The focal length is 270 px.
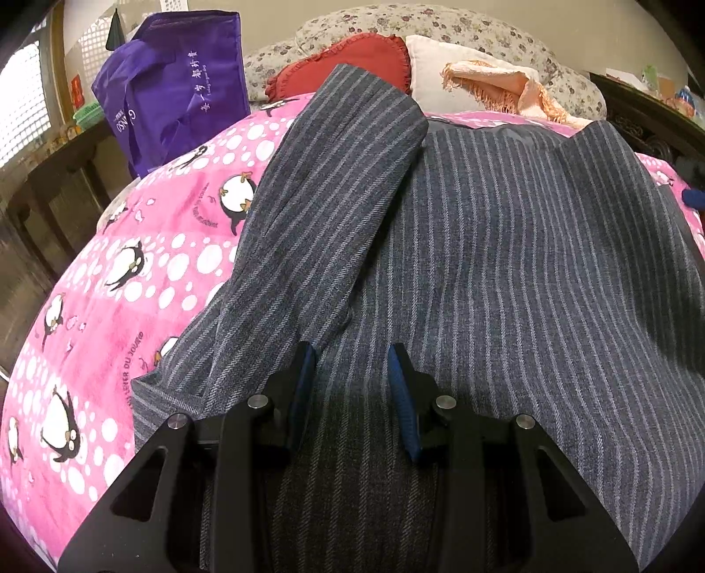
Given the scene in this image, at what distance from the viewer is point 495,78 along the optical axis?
407 mm

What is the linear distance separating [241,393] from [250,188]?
0.512ft

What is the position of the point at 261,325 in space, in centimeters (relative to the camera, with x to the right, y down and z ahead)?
(-3.6, 1.6, 10.9)

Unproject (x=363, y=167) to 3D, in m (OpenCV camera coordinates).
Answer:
(0.008, -0.061, 0.129)

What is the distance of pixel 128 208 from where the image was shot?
0.22m

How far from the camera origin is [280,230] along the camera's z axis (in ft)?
0.41

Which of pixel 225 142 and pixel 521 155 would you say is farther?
pixel 225 142

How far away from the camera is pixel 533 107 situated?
423 mm

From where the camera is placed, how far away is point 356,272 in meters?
0.12

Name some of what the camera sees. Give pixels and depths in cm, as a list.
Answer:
- purple tote bag (176,97): 32.9 cm
- peach fringed cloth (497,83): 41.8 cm
- pink penguin bedspread (131,273): 15.4 cm
- red cushion (361,57): 52.8 cm
- grey pinstriped jacket (506,264): 12.5 cm

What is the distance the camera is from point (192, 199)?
0.19 metres

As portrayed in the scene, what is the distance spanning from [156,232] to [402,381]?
210 millimetres

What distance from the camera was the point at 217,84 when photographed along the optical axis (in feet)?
1.23

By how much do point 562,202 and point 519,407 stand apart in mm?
124

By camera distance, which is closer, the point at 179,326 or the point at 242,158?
the point at 179,326

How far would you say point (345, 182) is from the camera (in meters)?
0.13

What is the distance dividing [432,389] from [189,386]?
0.332 ft

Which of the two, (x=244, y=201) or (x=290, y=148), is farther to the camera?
(x=244, y=201)
